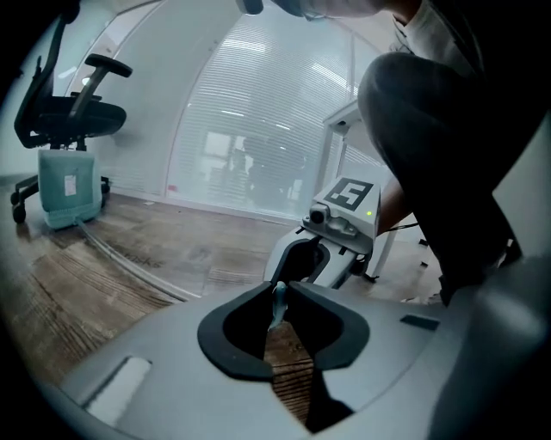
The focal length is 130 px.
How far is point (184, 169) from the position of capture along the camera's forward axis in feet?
2.153

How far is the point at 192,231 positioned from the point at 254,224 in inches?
13.10

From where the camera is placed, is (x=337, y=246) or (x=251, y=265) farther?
(x=251, y=265)

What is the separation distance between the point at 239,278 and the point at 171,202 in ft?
2.406

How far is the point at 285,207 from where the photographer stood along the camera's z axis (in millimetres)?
883

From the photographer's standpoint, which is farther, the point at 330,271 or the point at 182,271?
the point at 182,271

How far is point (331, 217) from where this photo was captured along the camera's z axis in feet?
0.490

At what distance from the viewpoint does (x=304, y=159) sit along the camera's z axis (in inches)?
32.67

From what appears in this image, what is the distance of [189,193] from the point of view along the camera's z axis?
0.699 m

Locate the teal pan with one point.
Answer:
[68,185]

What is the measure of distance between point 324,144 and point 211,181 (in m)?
0.757

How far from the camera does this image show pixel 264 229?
66.2cm

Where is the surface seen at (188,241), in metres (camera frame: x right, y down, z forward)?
(-0.271, 0.065, 0.349)

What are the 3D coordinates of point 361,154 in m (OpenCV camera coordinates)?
(0.631, -0.502, 0.831)

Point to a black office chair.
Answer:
(73, 104)

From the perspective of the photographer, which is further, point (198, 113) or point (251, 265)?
point (198, 113)

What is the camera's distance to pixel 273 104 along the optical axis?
0.682 metres

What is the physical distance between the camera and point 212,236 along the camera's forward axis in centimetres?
42.4

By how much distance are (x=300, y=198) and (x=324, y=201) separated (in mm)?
757
